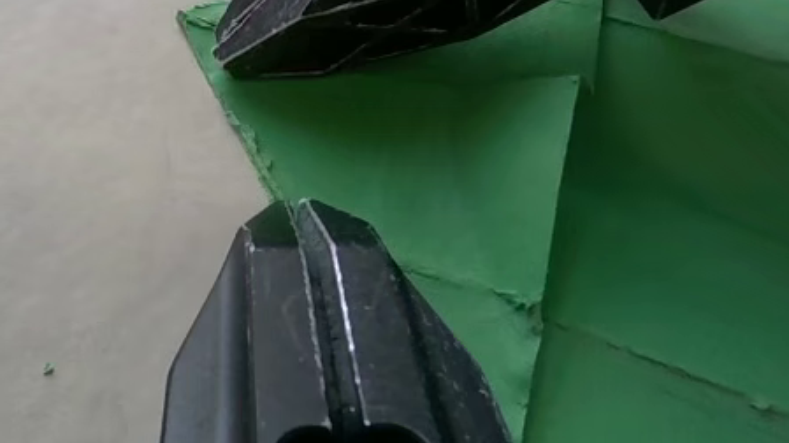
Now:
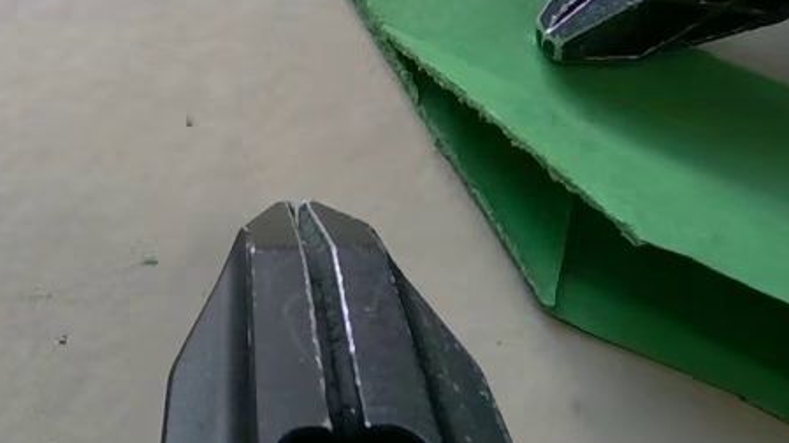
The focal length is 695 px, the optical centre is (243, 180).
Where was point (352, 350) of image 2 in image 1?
on the gripper
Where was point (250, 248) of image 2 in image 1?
on the gripper
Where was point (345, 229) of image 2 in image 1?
on the gripper
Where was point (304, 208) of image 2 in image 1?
on the gripper
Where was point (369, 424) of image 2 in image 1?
on the gripper
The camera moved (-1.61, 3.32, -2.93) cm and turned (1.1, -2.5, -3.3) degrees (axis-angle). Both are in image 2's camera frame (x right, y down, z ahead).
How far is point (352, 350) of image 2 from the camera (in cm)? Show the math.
In image 1: it moves with the camera, so can't triangulate
Depth by eye: about 6.4 cm
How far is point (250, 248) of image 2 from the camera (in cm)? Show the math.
In image 1: it moves with the camera, so can't triangulate
Depth by eye: about 7.5 cm
